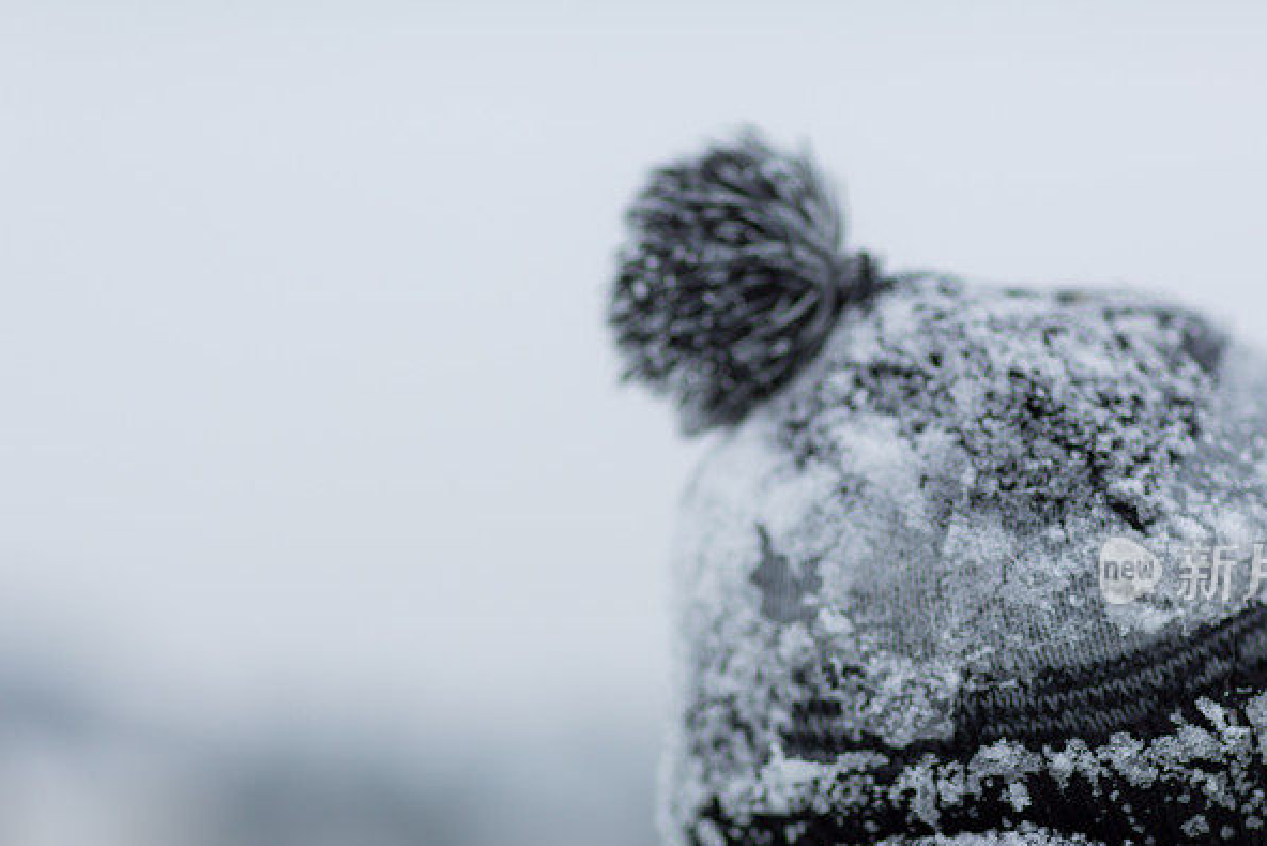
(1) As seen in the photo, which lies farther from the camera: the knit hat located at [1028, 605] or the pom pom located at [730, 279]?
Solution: The pom pom.
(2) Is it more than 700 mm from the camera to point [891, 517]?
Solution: No.
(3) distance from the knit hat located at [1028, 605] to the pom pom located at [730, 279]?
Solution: 130 mm.
